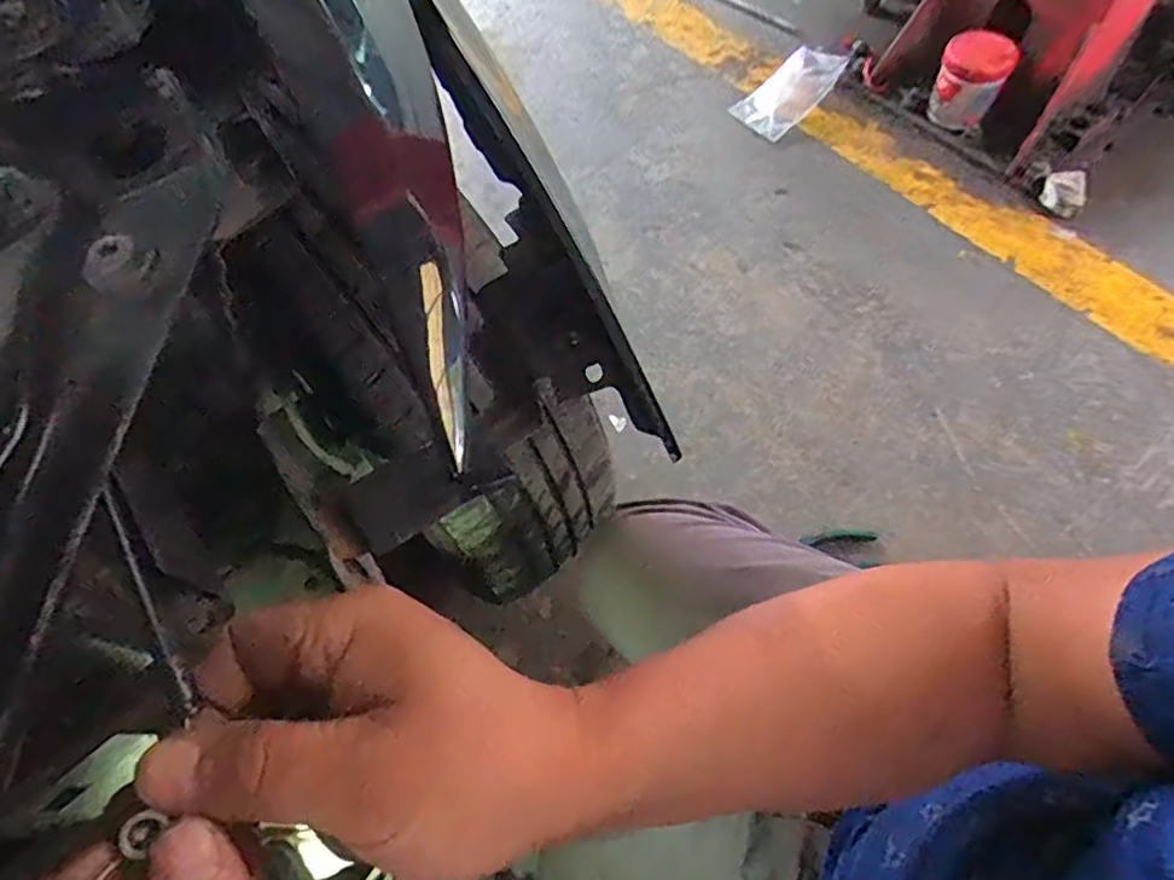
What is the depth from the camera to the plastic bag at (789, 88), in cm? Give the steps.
Opposite edges: (755, 134), (847, 54)
True size across the view ≈ 22.7 cm
Size in pixels = √((847 - 755)² + (134 - 54)²) = 122 px
Focal length ≈ 690 px
Distance = focal length · true size / size in pixels = 690 · 22.7 / 122 = 128.4 cm
